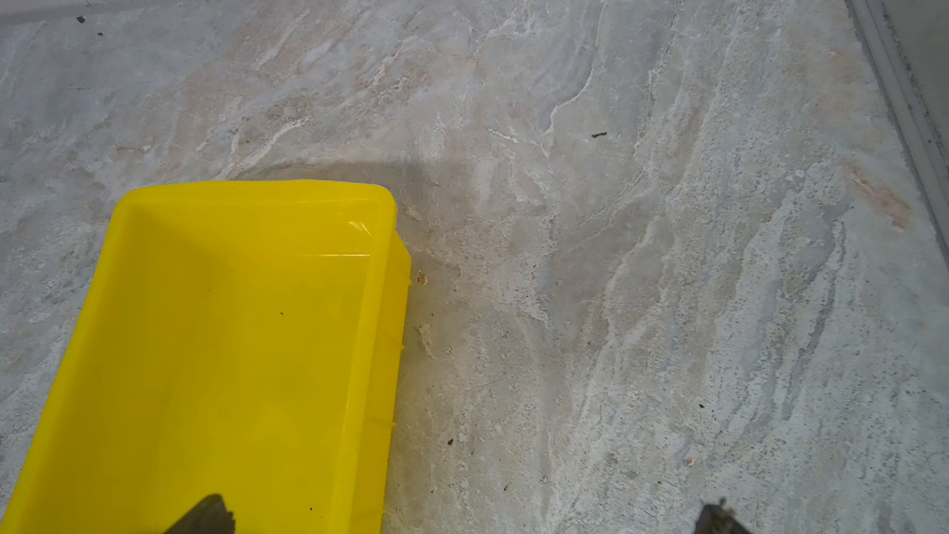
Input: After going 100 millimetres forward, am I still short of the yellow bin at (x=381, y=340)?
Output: Yes
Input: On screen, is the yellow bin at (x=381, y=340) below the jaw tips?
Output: No
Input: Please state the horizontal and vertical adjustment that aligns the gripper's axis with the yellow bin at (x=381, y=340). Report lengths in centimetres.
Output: Left 5.4 centimetres / down 4.9 centimetres
